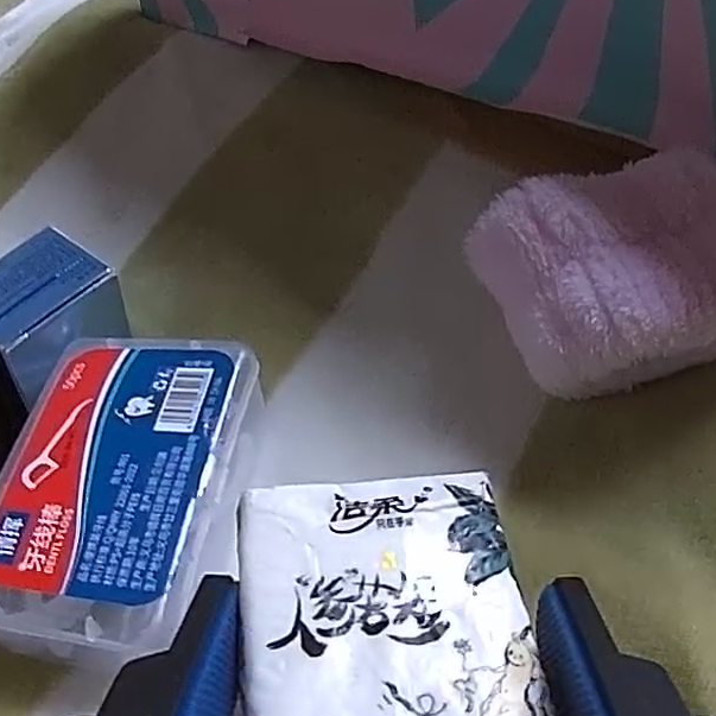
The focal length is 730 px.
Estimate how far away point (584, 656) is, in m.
0.092
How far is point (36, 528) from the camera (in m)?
0.134
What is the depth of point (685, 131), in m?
0.184
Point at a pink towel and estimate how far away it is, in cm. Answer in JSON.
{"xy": [654, 268], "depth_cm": 15.2}
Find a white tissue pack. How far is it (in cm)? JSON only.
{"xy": [397, 709], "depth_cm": 9.8}
